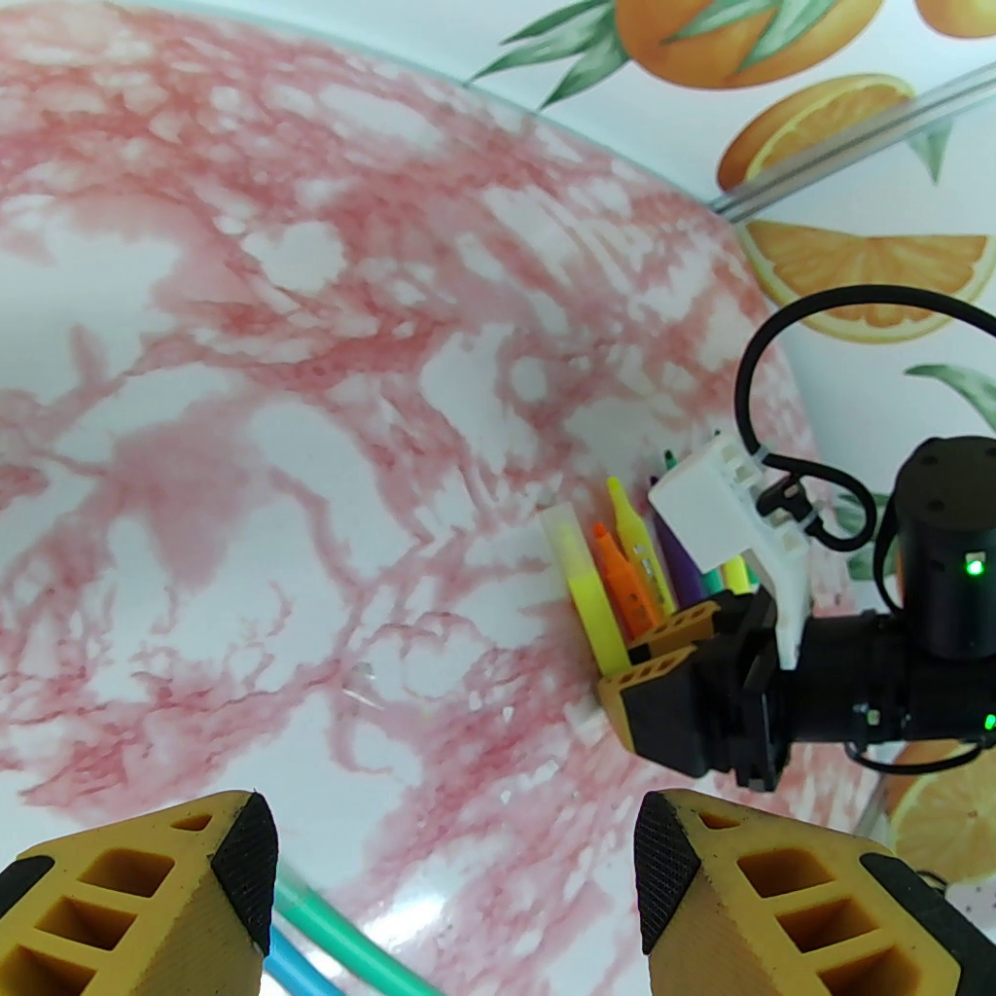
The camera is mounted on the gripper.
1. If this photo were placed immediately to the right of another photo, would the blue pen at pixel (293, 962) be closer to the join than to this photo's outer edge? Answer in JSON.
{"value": "yes"}
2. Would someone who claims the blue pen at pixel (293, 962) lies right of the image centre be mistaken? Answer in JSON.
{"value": "yes"}
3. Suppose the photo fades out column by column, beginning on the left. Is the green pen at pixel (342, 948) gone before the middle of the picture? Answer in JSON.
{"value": "yes"}
